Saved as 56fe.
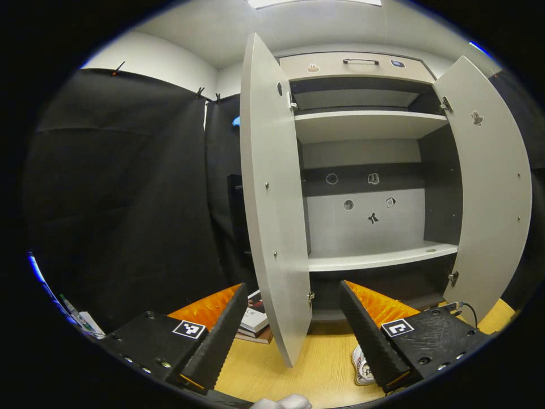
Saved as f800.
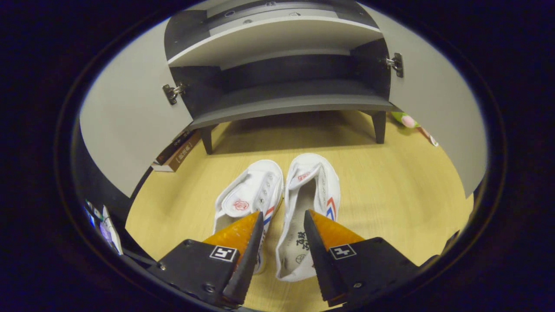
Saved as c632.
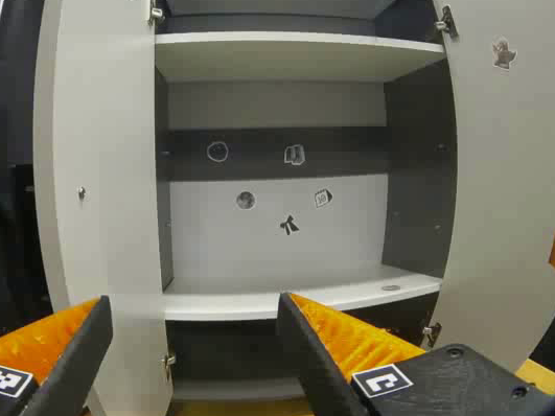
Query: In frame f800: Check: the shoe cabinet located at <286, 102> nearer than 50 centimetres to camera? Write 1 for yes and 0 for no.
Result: 1
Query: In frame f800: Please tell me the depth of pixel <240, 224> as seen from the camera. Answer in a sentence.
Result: Pixel <240, 224> is at a depth of 11 centimetres.
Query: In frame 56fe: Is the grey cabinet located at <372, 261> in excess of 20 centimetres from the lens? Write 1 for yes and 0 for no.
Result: 1
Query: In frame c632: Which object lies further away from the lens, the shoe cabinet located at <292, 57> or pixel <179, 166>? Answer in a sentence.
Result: Of the shoe cabinet located at <292, 57> and pixel <179, 166>, the one farther from the camera is pixel <179, 166>.
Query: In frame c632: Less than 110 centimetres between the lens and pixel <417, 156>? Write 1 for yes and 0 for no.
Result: 1
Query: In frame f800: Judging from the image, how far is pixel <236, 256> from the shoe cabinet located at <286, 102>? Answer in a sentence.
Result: In the real scene, pixel <236, 256> and the shoe cabinet located at <286, 102> are separated by 27 centimetres, point to point.
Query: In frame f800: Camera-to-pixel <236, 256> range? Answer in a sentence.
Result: Pixel <236, 256> has a depth from the camera of 6 centimetres.
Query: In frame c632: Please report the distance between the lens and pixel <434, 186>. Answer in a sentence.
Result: In camera coordinates, pixel <434, 186> has a depth of 57 centimetres.
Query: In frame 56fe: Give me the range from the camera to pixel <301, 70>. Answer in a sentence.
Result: Relative to the camera, pixel <301, 70> sits at a depth of 41 centimetres.
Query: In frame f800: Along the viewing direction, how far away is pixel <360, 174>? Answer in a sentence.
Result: The depth of pixel <360, 174> is 24 centimetres.
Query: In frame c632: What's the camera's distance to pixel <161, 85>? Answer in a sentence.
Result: The distance between the lens and pixel <161, 85> is 53 centimetres.
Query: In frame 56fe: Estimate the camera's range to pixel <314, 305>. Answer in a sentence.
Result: From where the picture was taken, pixel <314, 305> is about 49 centimetres away.
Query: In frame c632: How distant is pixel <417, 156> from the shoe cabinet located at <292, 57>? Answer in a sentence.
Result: The Euclidean distance from the shoe cabinet located at <292, 57> to pixel <417, 156> measures 32 centimetres.
